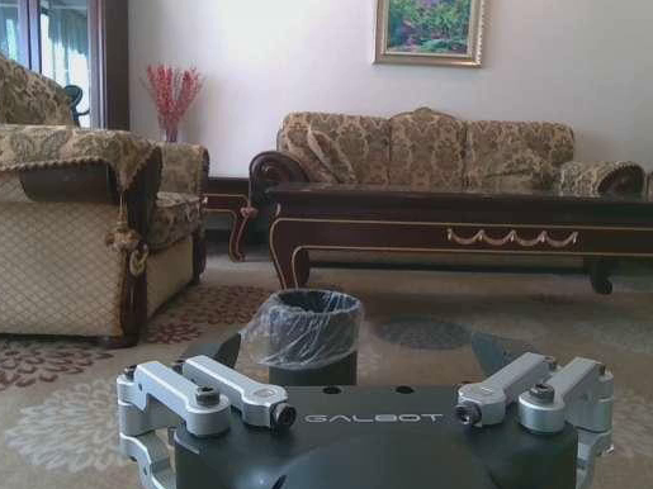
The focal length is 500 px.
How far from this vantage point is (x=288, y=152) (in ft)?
9.752

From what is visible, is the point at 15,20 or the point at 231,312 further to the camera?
the point at 15,20

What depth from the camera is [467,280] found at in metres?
2.703

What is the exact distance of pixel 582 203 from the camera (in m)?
1.527

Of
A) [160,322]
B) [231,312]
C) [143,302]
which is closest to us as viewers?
[143,302]

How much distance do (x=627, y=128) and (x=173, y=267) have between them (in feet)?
11.457

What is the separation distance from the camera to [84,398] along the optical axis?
48.88 inches

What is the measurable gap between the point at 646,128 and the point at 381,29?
2144 millimetres

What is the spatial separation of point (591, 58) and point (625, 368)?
295.0cm

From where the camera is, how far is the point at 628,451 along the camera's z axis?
1.067 meters

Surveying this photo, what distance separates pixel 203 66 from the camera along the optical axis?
11.910 ft

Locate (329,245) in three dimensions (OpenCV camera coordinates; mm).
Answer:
(9, 2, 1714)

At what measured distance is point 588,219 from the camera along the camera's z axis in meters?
1.702

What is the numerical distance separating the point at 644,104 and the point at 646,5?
2.362 feet

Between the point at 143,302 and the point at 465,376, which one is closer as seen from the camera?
the point at 465,376

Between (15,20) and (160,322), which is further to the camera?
(15,20)

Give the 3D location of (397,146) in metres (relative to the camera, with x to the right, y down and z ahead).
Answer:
(0.490, -0.680, 3.435)

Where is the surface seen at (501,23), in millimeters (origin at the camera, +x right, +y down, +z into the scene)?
(1289, -1632, 3604)

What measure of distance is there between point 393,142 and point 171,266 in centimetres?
197.1

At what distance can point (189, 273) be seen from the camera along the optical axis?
2.282 m

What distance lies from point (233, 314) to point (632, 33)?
3614mm

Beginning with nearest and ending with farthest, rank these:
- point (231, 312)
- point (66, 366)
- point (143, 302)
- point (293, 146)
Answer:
point (66, 366) < point (143, 302) < point (231, 312) < point (293, 146)

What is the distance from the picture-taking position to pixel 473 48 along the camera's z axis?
361.8 centimetres
